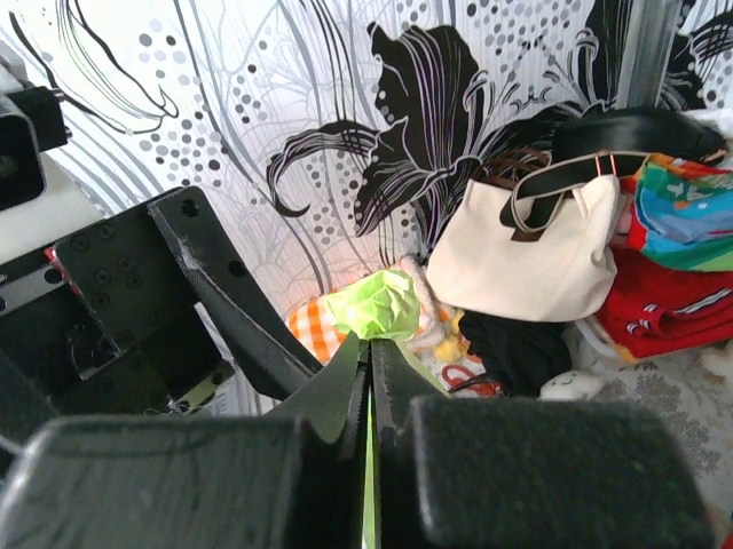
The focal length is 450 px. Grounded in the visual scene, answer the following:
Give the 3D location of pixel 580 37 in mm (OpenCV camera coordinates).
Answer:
(312, -360, 648)

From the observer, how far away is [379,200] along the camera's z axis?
28.89 inches

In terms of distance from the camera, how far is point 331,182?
26.86 inches

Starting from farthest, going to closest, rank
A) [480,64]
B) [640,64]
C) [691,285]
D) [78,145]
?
[640,64] > [480,64] > [691,285] > [78,145]

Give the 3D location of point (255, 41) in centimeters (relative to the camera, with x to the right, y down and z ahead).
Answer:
(-13.1, -28.0, 51.5)

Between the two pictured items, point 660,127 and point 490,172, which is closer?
point 660,127

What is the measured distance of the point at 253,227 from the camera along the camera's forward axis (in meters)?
0.689

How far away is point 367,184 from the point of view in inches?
27.77

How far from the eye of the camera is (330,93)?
0.587m

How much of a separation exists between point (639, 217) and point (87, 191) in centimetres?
70.8

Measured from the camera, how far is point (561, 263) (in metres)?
0.606

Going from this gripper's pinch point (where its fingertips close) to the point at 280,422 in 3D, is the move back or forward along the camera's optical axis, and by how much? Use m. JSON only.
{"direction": "back", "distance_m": 0.115}

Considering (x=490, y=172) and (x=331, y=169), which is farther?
(x=490, y=172)

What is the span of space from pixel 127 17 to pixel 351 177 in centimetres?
34.1

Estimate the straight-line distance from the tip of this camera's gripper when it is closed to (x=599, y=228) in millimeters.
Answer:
511

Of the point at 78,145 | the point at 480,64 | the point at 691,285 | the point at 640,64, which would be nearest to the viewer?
the point at 78,145

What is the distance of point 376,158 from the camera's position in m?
0.677

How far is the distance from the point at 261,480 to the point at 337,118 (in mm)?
631

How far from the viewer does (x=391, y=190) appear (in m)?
0.729

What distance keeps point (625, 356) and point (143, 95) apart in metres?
0.667

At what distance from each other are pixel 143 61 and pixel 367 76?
26.8cm

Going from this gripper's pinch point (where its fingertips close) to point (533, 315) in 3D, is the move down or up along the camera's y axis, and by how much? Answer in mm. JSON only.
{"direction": "down", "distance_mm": 30}

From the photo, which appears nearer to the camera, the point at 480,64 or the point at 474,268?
the point at 480,64

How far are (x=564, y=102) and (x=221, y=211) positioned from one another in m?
0.570

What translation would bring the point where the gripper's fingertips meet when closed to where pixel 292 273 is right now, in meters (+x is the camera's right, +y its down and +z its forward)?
(-0.132, -0.030, 0.630)

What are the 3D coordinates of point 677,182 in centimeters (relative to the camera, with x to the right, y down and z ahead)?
(41.8, -13.3, 59.4)

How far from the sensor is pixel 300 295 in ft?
2.693
